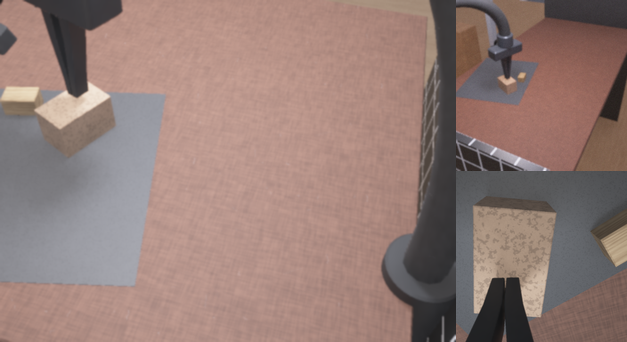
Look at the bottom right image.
If I'm looking through this camera, how far away is the box at (x=512, y=247) in centimetres? Round it. Answer in JSON.
Answer:
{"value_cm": 14}
Along the viewing direction, how far away is the spot at pixel (x=468, y=318) in centimetres? Round it. Answer in JSON.
Answer:
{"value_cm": 22}
Depth reading at the spot at pixel (x=576, y=278) in centimetres? Round it. Answer in JSON.
Answer:
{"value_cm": 22}
Compute the depth of the spot at pixel (x=558, y=172) in camera coordinates. [centimetres] Round it. Answer in JSON.
Answer:
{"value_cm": 17}
I want to know how far the spot at pixel (x=551, y=205) is from the box at (x=512, y=247). [centimetres] Round it. Answer in JSON.
Answer:
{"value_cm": 7}
